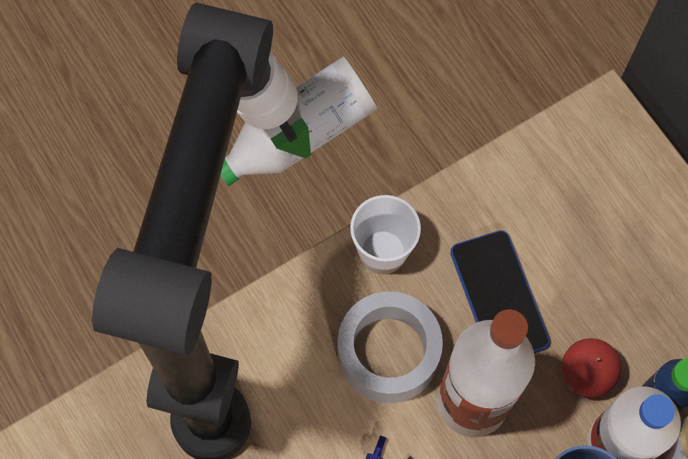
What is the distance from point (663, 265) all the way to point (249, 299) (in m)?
0.455

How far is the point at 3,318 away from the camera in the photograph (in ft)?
7.186

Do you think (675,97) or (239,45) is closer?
(239,45)

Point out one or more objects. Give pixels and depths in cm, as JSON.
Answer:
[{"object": "phone", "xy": [497, 282], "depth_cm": 137.2}, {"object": "cup", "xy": [385, 232], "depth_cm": 139.5}]

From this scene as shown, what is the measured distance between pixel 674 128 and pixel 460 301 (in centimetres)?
35.8

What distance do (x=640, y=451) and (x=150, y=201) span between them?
54.9 cm

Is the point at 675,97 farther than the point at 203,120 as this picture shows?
Yes

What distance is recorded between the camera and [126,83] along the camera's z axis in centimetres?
234.2

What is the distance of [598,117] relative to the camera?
1448mm

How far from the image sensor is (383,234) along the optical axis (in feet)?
4.575

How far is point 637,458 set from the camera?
1221 mm

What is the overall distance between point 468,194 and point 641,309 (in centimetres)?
22.7

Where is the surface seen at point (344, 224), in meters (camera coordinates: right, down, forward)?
(0.001, -0.008, 2.252)

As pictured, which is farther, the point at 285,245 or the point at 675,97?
the point at 285,245

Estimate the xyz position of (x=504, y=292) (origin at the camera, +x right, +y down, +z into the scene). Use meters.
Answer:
(0.174, 0.069, 1.368)

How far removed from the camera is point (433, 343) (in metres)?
1.308

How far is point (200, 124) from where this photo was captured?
988 millimetres

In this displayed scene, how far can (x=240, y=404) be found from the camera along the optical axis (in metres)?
1.299
